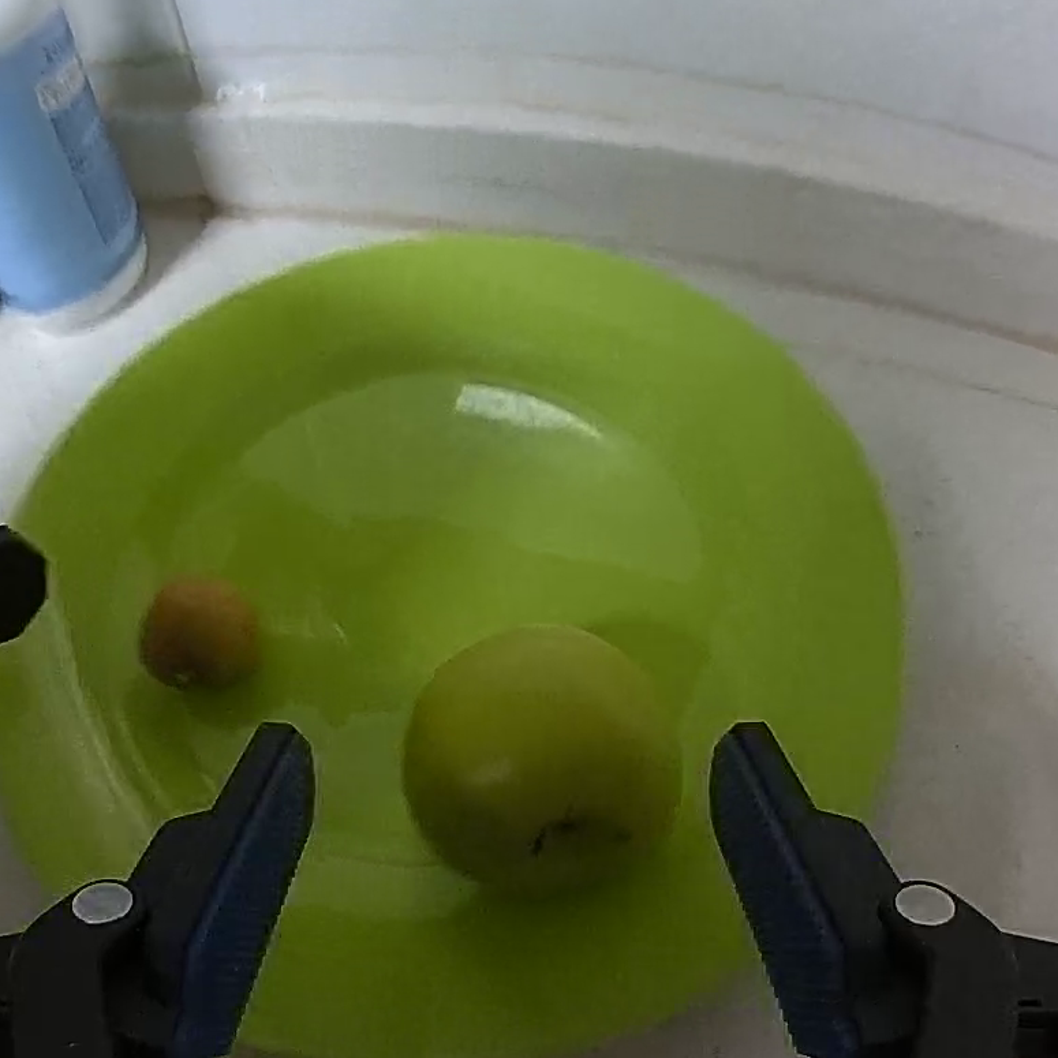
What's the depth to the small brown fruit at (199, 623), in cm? 17.2 cm from the camera.
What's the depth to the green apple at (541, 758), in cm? 12.9 cm from the camera.
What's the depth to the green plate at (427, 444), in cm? 22.5 cm from the camera.
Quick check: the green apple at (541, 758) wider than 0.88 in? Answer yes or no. yes
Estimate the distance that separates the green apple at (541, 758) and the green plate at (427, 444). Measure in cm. Estimated: 11.4 cm.
